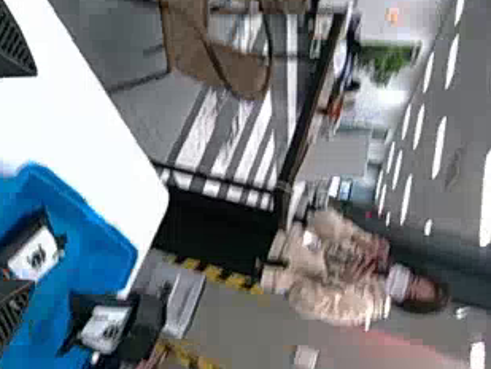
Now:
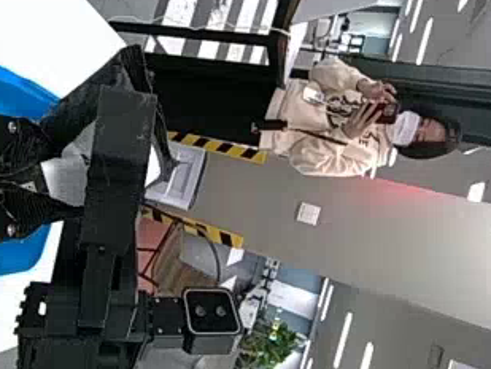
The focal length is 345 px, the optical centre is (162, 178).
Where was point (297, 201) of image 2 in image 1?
[294, 343]
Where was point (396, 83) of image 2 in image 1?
[385, 239]
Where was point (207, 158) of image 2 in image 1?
[206, 283]
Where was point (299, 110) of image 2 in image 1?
[299, 254]
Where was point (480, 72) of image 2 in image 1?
[457, 240]
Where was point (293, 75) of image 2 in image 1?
[292, 221]
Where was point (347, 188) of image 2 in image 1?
[344, 336]
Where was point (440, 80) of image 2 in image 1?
[423, 242]
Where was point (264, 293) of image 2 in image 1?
out of view
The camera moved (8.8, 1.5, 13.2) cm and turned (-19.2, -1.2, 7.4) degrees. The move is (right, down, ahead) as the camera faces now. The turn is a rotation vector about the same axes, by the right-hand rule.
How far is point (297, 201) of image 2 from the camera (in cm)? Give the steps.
In image 1: (294, 343)
Lens distortion: small
Corrected for the turn = (294, 343) rotated by (19.2, 1.2, -7.4) degrees = (302, 201)
Parallax in x = 302 - 297 = 5 px, too small to triangulate
Estimated depth ≈ 223.3 cm
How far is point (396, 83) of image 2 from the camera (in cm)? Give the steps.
In image 1: (385, 239)
Lens distortion: small
Corrected for the turn = (385, 239) rotated by (19.2, 1.2, -7.4) degrees = (397, 92)
Parallax in y = 92 - 83 = 9 px, too small to triangulate
Estimated depth ≈ 152.3 cm
